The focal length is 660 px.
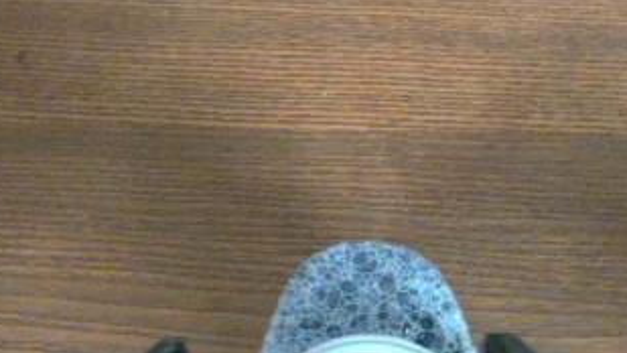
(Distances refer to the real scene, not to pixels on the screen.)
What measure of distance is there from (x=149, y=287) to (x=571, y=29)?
0.190 m

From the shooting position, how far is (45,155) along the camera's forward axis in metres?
0.262

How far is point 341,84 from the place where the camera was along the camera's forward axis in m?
0.259

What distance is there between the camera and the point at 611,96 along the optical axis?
246mm

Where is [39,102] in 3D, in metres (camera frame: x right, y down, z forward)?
(-0.110, -0.030, 0.269)

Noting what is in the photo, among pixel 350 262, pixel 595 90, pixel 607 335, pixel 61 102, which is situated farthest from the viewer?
pixel 61 102

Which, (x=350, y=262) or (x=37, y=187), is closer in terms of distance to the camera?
(x=350, y=262)

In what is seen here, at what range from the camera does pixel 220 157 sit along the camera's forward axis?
25.6cm

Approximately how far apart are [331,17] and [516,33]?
0.245 ft

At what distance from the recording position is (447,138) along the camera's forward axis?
0.812ft

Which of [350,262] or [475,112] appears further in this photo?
[475,112]

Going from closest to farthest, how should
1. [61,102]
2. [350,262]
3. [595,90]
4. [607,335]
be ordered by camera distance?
[350,262] < [607,335] < [595,90] < [61,102]

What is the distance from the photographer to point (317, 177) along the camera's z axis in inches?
9.83

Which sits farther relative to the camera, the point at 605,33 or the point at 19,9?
the point at 19,9

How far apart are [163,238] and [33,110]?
7.8 centimetres

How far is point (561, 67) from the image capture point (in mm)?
251

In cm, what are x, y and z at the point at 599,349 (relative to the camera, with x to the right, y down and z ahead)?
(9.8, 5.9, 22.3)

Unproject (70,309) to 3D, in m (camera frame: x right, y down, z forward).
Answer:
(-0.087, 0.048, 0.244)

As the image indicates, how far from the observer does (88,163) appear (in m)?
0.260

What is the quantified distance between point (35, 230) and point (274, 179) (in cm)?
9.2

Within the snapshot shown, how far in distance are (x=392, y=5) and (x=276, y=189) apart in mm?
89

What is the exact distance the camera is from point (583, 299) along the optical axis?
0.228 meters

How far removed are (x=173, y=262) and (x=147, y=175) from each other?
3.6cm
